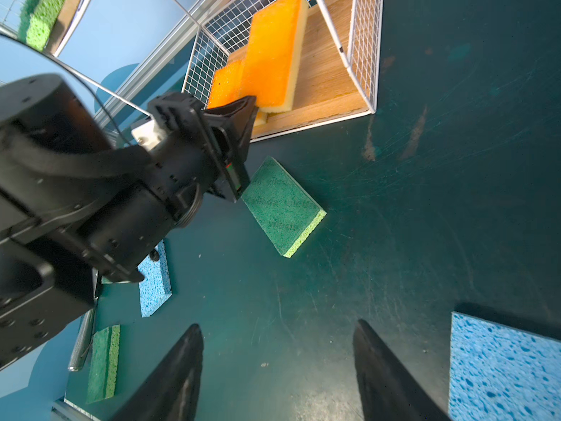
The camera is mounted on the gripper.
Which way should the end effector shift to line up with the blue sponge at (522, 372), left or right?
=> Right.
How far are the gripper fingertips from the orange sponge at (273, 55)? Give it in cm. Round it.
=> 26 cm.
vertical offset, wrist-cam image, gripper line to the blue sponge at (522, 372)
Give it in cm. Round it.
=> Down by 8 cm.
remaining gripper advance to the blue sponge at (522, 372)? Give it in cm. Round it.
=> 3 cm.
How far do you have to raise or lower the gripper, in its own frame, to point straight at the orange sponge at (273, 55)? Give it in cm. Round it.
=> Up by 10 cm.
